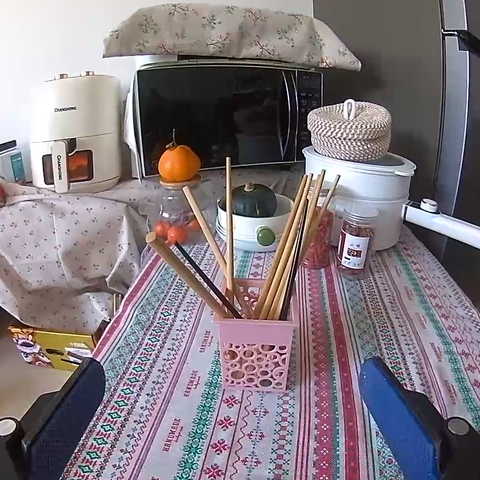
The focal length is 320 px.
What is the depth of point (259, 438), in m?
0.275
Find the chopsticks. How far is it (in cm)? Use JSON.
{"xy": [286, 247], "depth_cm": 32.0}
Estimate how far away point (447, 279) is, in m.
0.506
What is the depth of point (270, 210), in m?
0.590
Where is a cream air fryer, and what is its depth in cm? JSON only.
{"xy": [76, 135], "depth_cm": 60.8}
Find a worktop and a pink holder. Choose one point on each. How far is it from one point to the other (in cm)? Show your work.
Worktop: at (413, 309), depth ≈ 44.2 cm
Pink holder: at (257, 352), depth ≈ 30.1 cm
Difference in the image plane ≈ 26.3 cm
Depth difference = 44.2 - 30.1 = 14.1 cm
Straight-line distance = √(difference in the image plane² + depth difference²) = √(26.3² + 14.1²) = 29.8 cm
